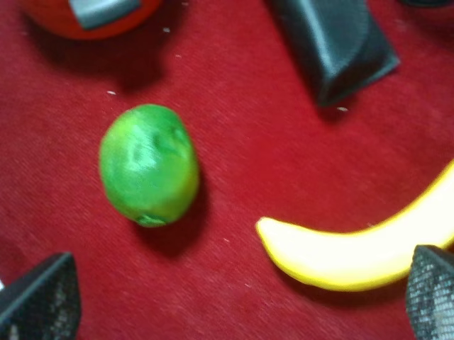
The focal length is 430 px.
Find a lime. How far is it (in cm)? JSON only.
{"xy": [149, 164], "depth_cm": 26.0}
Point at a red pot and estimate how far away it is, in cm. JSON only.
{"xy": [73, 19], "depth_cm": 32.1}
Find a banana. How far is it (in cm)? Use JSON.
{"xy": [367, 258], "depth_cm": 26.2}
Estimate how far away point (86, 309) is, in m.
0.305
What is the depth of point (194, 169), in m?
0.281
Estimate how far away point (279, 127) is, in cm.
32.5
